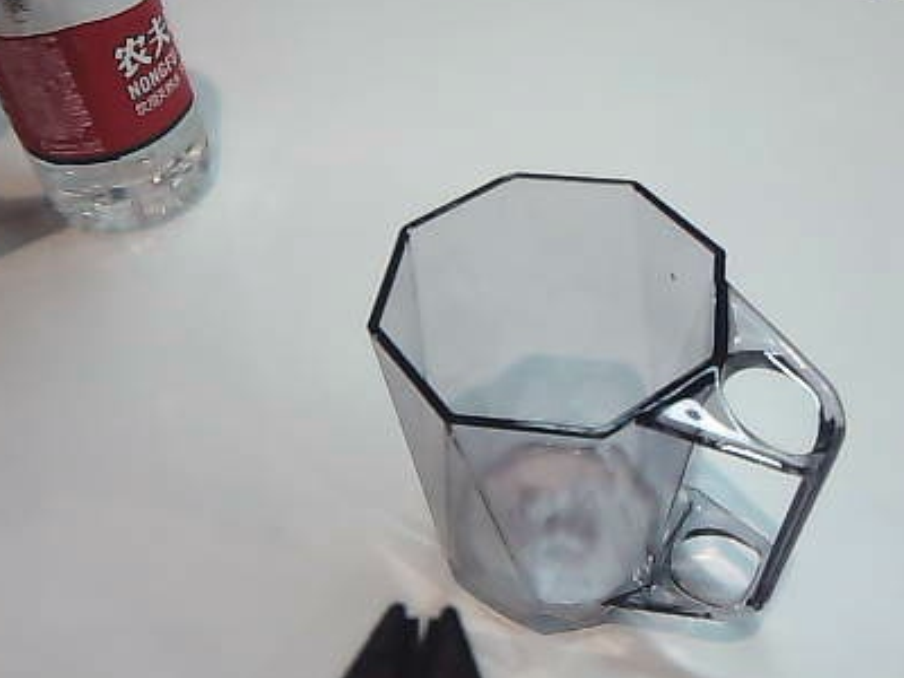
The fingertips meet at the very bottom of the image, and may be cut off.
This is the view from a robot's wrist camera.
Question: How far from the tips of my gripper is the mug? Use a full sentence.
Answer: From the end effector fingertips to the mug it is 201 mm.

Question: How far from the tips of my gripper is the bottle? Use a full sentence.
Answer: From the end effector fingertips to the bottle it is 299 mm.

